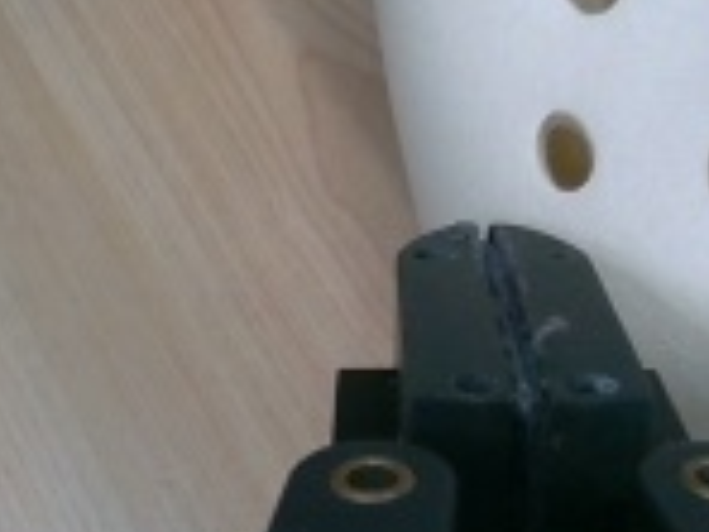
the spot at pixel column 534, row 486 distance from lens:
3 inches
the spot at pixel column 495, row 117 to the spot at pixel column 337, row 289 straight line:
3 inches
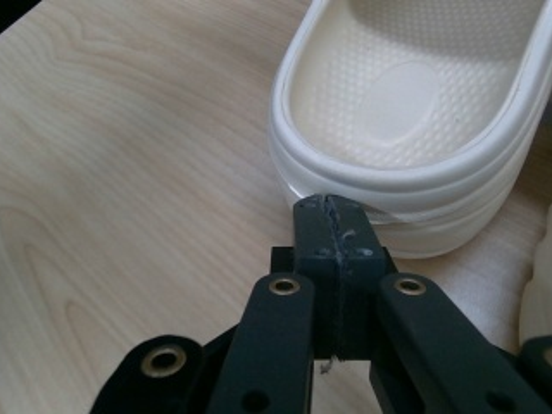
the spot at pixel column 163, row 226 distance from lens:
7 inches
the spot at pixel column 228, row 278 to the spot at pixel column 319, row 88 straight line:
4 inches
